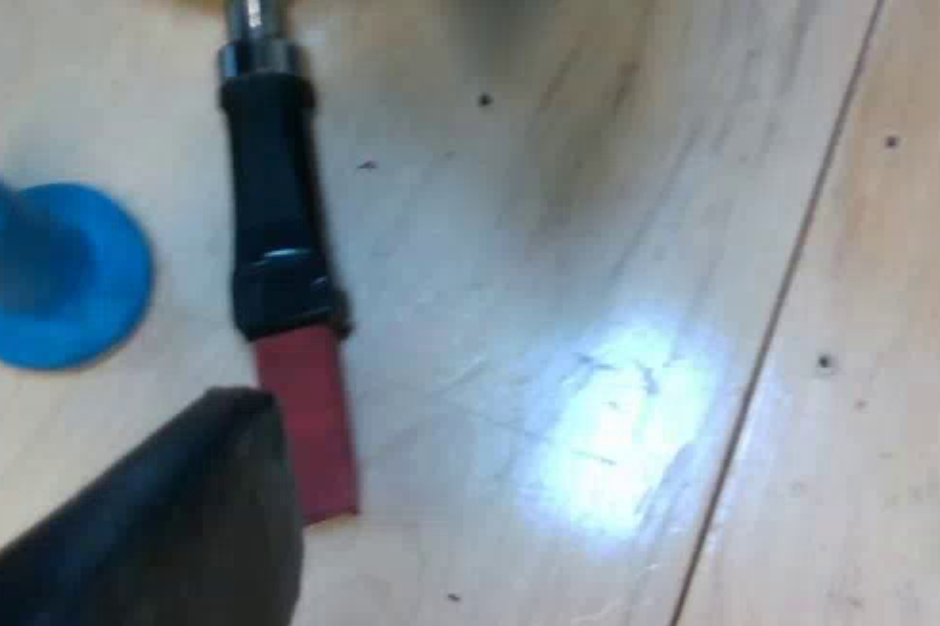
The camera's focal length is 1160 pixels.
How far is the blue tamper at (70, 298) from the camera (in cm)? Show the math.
Physical span ≈ 4.9 cm
Edges: (70, 184), (70, 368)
Apparent span = 368 − 184 = 184 px
Depth = focal length × physical span ÷ apparent span = 1160 × 4.9 ÷ 184 = 30.9 cm
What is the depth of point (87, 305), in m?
0.300
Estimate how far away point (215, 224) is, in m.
0.325
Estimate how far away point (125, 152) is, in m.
0.330
